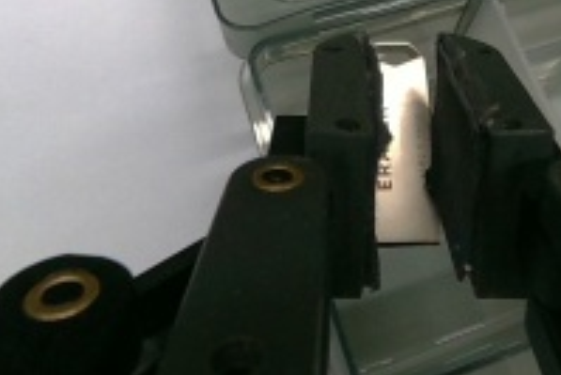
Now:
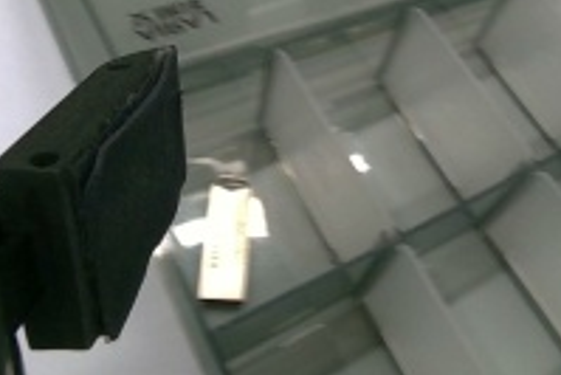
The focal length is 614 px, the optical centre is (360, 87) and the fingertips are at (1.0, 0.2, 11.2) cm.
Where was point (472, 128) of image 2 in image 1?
out of view
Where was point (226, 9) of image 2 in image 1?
out of view
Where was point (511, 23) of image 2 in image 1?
out of view
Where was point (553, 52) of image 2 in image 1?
out of view
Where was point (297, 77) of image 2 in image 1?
[508, 28]
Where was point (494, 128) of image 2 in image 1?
out of view
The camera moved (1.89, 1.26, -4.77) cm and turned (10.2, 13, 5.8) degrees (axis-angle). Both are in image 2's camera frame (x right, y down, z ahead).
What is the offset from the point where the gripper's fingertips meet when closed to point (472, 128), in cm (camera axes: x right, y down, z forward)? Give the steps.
Match in image 1: out of view, so can't triangulate
Depth ≈ 19.0 cm
Right of the camera = (x − centre x) × depth ÷ focal length = (472 − 360) × 19.0 ÷ 614 = 3.5 cm
Down from the camera = (y − centre y) × depth ÷ focal length = (128 − 87) × 19.0 ÷ 614 = 1.3 cm
Offset = (right, down, depth) − fingertips = (3.5, 1.3, 19.0) − (1.0, 0.2, 11.2) = (2.5, 1.1, 7.8) cm
Would closing now pinch that exact spot? no
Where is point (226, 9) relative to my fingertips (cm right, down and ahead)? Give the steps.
Match in image 1: out of view, so can't triangulate
Depth ≈ 22.3 cm
Right of the camera = (x − centre x) × depth ÷ focal length = (226 − 360) × 22.3 ÷ 614 = -4.9 cm
Down from the camera = (y − centre y) × depth ÷ focal length = (9 − 87) × 22.3 ÷ 614 = -2.8 cm
Offset = (right, down, depth) − fingertips = (-4.9, -2.8, 22.3) − (1.0, 0.2, 11.2) = (-5.9, -3.0, 11.1) cm
Would closing now pinch that exact spot? no
